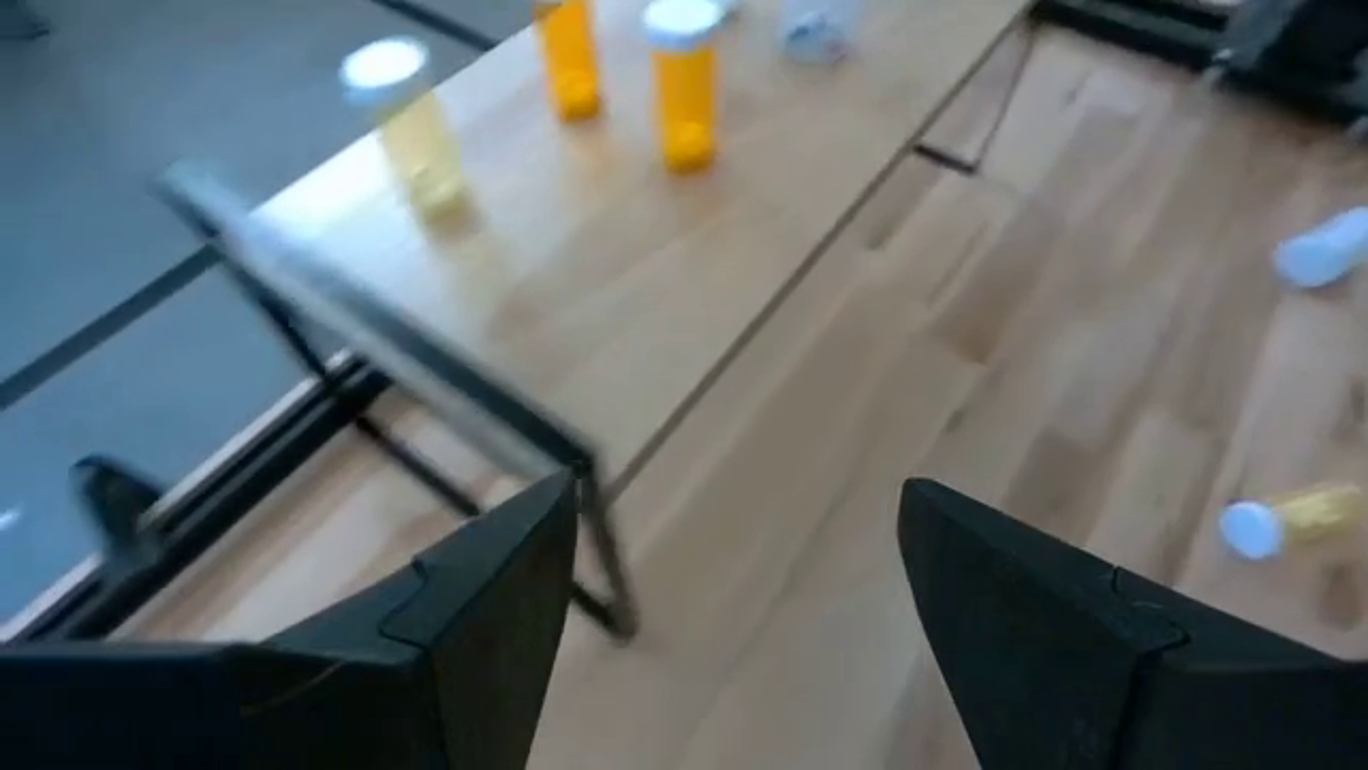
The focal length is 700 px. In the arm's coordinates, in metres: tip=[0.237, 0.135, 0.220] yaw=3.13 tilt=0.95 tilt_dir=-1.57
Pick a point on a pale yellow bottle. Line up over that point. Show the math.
Pale yellow bottle: at (387, 84)
Where the gripper would land: (724, 734)
Gap right in the picture ~ -0.107 m
Gap up in the picture ~ 0.158 m
Picture right, in the arm's axes = (cos(yaw), sin(yaw)) = (cos(3.13), sin(3.13)) = (-1.000, 0.012)
Picture up, in the arm's axes = (-sin(yaw), cos(yaw)) = (-0.012, -1.000)
Move = gap right * picture right + gap up * picture up = -0.107 * (-1.000, 0.012) + 0.158 * (-0.012, -1.000) = (0.105, -0.159) m
Target = tip + move = (0.237, 0.135) + (0.105, -0.159) = (0.342, -0.024) m
Distance to move = sqrt(0.105**2 + (-0.159)**2) = 0.191 m
Lined up before moving (within 0.02 m)? 0.191 >= 0.02, so no
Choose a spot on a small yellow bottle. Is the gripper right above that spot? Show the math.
Small yellow bottle: at (680, 97)
Where the gripper would land: (724, 734)
Gap right in the picture ~ -0.015 m
Gap up in the picture ~ 0.190 m
Picture right, in the arm's axes = (cos(yaw), sin(yaw)) = (cos(3.13), sin(3.13)) = (-1.000, 0.012)
Picture up, in the arm's axes = (-sin(yaw), cos(yaw)) = (-0.012, -1.000)
Move = gap right * picture right + gap up * picture up = -0.015 * (-1.000, 0.012) + 0.190 * (-0.012, -1.000) = (0.013, -0.190) m
Target = tip + move = (0.237, 0.135) + (0.013, -0.190) = (0.250, -0.055) m
Distance to move = sqrt(0.013**2 + (-0.190)**2) = 0.190 m
Lined up (within 0.02 m)? 0.190 >= 0.02, so no
